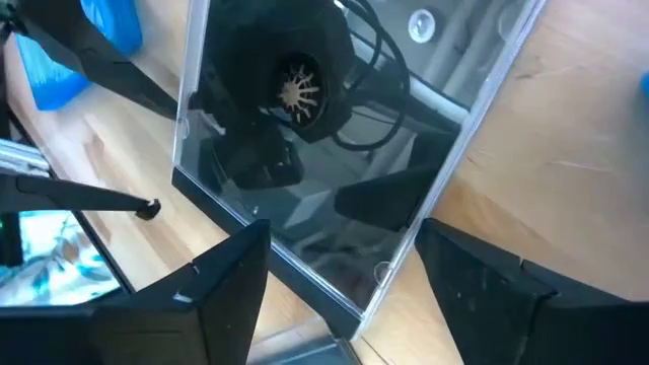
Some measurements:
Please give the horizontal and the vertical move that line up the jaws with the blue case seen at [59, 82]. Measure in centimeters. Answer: left by 19.3 cm and up by 4.2 cm
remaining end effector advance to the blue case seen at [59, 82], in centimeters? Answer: ~13.9 cm
